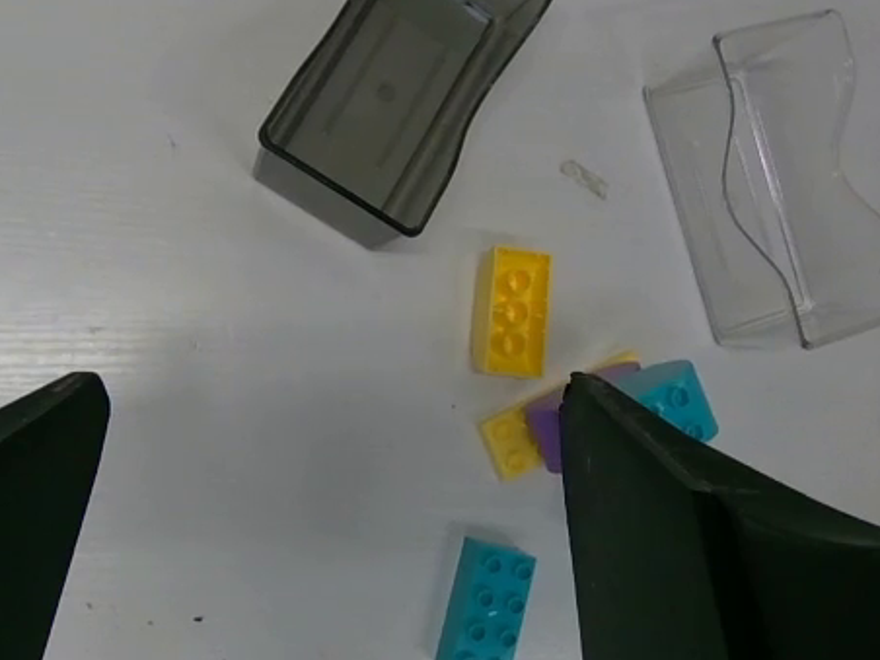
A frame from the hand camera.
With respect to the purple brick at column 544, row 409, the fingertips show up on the left side of the frame.
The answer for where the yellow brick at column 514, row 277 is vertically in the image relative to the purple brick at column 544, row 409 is up.
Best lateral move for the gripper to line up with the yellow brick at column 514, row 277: right.
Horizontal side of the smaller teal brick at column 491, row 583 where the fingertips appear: left
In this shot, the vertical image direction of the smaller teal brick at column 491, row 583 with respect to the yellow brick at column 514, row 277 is down.
